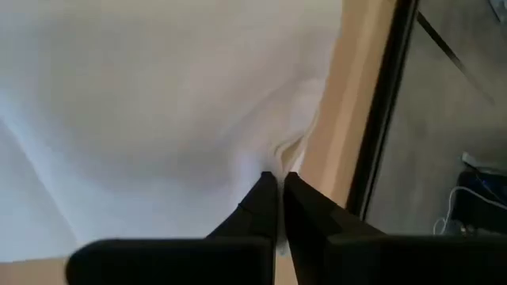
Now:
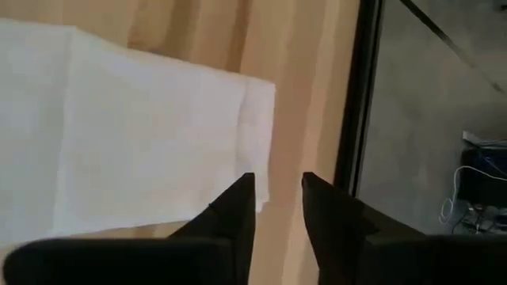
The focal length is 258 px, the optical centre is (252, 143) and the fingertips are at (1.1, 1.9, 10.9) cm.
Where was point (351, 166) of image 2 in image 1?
[366, 183]
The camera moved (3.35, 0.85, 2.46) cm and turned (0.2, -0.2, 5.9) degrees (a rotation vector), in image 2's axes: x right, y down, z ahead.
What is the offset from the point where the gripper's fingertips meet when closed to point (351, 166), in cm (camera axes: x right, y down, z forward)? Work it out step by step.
Same point in image 1: (366, 183)
Lens distortion: small
With the camera's turn undone = (366, 183) rotated by (-0.2, 0.2, -5.9) degrees = (371, 172)
Disparity in x = 371 − 351 = 20 px
Pixels from centre = 371 − 252 = 119 px
Depth = (focal length × move right − pixels from centre × move ahead) ÷ disparity = (258 × 3.35 − 119 × 2.46) ÷ 20 = (864.3 − 292.74) ÷ 20 = 571.56 ÷ 20 = 28.6 cm
Right of the camera = (x − centre x) × depth ÷ focal length = (351 − 252) × 28.6 ÷ 258 = 11.0 cm
Down from the camera = (y − centre y) × depth ÷ focal length = (166 − 143) × 28.6 ÷ 258 = 2.5 cm
Offset = (right, down, depth) − fingertips = (11.0, 2.5, 28.6) − (1.1, 1.9, 10.9) = (9.9, 0.6, 17.7) cm
Between the fingers? no
